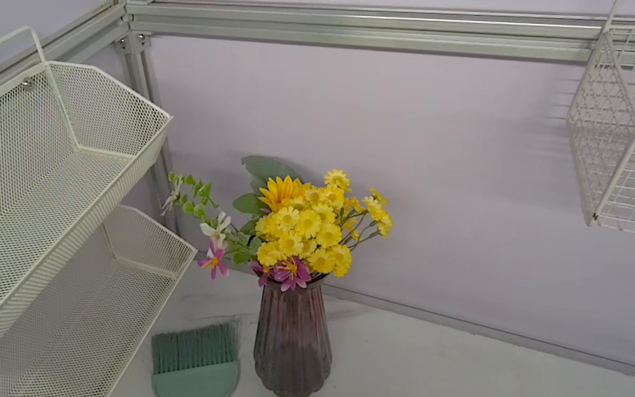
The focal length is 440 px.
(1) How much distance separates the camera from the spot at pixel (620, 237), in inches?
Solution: 22.6 inches.
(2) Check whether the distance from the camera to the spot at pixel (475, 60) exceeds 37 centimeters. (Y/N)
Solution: Y.
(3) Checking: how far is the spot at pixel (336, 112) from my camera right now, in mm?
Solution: 572 millimeters.
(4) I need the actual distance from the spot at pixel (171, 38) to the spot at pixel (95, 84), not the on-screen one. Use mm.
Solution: 188 millimeters.
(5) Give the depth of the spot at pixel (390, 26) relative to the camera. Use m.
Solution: 0.477 meters.
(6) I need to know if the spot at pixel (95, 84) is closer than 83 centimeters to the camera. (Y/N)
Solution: Y.
